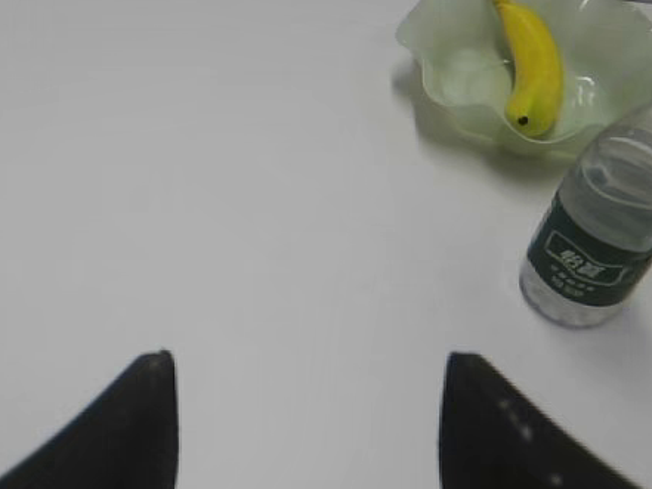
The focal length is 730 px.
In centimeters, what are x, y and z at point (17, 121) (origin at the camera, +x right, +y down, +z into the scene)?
(-21.8, -8.7, 50.3)

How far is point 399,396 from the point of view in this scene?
15.71 inches

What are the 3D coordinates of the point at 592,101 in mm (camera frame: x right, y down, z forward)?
(211, -114, 587)

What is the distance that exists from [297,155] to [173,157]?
8.7cm

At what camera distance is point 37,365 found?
385 mm

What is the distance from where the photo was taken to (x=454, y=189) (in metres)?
0.51

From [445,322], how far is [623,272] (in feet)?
0.33

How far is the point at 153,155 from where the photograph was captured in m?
0.50

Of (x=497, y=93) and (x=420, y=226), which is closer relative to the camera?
(x=420, y=226)

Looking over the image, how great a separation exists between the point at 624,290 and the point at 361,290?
14.5 centimetres

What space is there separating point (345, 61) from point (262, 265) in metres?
0.23

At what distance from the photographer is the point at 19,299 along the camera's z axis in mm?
410

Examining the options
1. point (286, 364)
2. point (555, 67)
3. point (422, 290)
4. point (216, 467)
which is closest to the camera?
point (216, 467)

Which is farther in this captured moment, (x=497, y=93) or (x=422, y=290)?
(x=497, y=93)

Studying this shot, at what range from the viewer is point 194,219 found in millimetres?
463

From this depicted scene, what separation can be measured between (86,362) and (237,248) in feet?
0.37

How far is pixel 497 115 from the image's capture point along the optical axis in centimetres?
48.3

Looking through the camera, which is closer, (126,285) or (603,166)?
(603,166)

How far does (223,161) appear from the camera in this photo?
0.50 metres

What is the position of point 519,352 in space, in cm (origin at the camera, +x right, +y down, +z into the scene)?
(11.0, 6.1, 42.7)

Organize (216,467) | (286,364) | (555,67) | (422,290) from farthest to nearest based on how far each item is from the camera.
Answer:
(555,67), (422,290), (286,364), (216,467)

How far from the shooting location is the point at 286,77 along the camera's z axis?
0.57 m

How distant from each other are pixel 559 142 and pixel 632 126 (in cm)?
13.1
